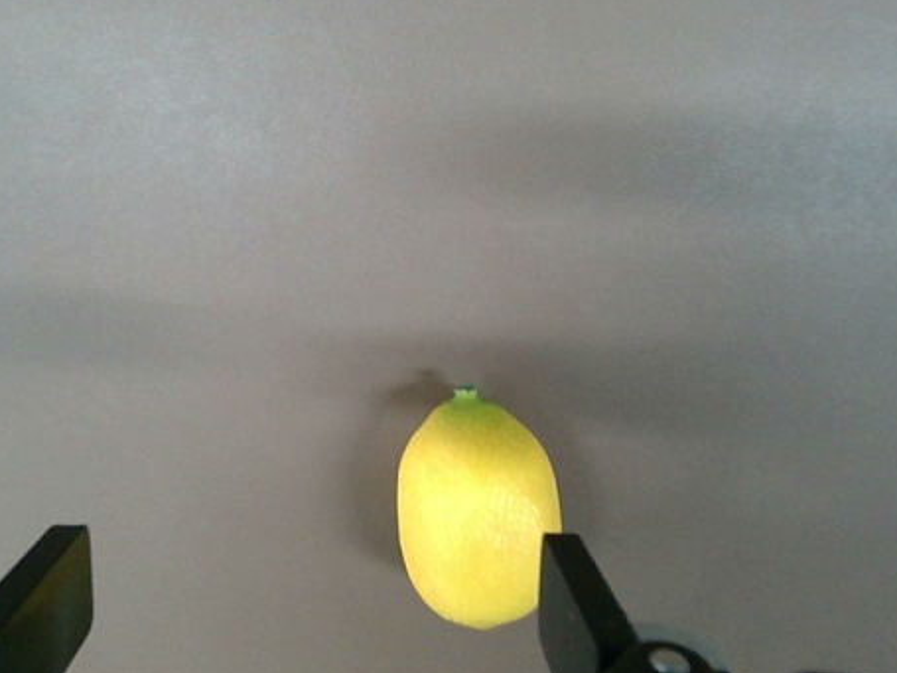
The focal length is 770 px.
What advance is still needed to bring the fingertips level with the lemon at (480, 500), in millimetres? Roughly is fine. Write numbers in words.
one hundred six millimetres

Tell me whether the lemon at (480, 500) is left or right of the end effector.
right

